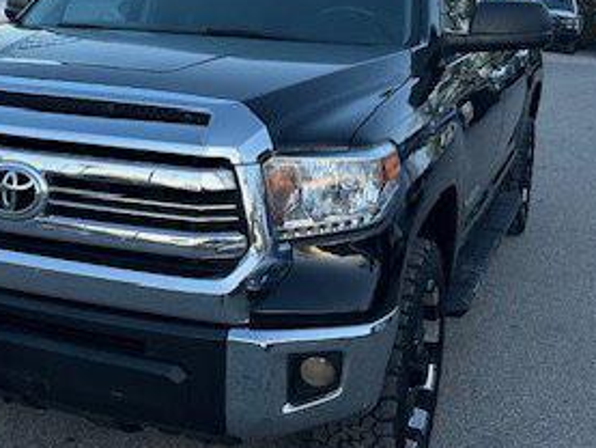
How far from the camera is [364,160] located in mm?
2619

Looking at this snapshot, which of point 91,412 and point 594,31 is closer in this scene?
point 91,412

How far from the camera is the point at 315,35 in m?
3.58

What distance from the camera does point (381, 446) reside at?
2.97 metres

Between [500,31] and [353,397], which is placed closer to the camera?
[353,397]

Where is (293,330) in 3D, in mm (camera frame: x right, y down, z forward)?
(-15, 263, 2525)

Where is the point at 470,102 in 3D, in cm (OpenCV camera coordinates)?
(66, -48, 391)

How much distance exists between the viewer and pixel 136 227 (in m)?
2.49

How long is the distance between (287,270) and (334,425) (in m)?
0.64

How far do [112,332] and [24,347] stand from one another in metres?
0.25

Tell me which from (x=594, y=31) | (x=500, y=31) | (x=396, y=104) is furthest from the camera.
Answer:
(x=594, y=31)

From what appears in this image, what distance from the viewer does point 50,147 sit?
98.8 inches

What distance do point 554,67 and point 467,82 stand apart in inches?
875

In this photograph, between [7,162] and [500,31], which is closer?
[7,162]

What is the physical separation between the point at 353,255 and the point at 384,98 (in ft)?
1.92

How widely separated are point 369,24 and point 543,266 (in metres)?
2.79

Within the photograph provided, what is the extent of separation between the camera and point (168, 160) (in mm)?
2460

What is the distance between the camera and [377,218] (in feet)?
8.69

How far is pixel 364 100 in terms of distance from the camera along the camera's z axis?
9.44ft

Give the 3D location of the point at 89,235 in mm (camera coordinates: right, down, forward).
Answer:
(-536, 34, 2503)

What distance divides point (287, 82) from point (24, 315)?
976 mm

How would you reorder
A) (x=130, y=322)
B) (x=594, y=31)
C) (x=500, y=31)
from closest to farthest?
(x=130, y=322) → (x=500, y=31) → (x=594, y=31)

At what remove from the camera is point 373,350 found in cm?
265
